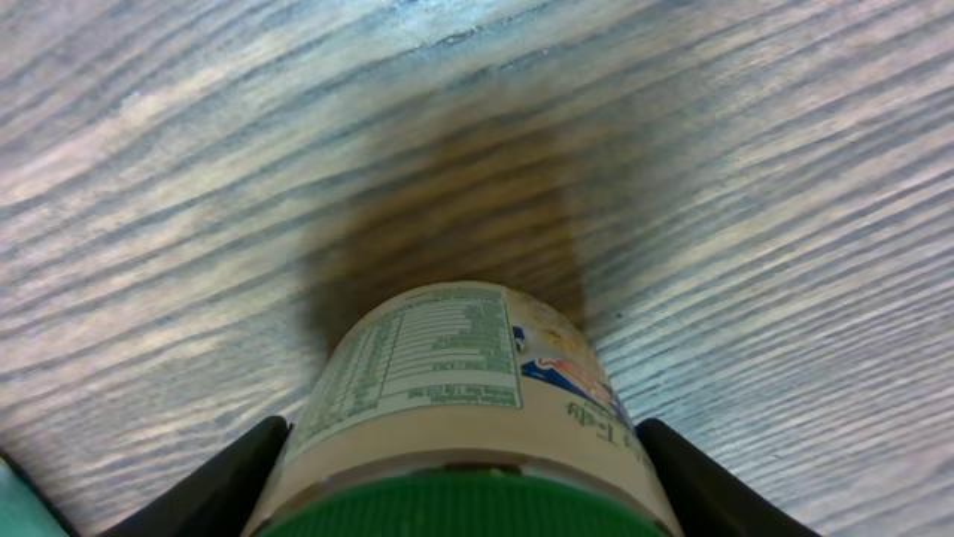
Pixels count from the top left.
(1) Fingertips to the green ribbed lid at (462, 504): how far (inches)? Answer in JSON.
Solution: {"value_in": 1.6}
